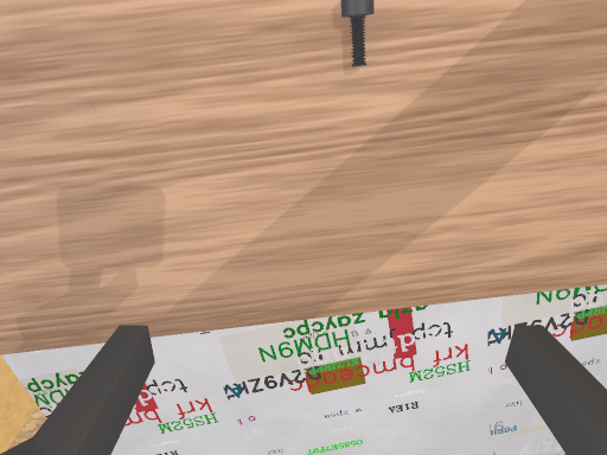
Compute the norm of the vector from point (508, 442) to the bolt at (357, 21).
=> 353 mm
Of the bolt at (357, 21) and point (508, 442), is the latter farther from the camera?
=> yes
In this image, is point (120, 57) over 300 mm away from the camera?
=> no
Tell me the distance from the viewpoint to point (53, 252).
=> 232 mm
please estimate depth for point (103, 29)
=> 185 mm
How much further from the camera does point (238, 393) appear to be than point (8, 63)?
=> 102 mm
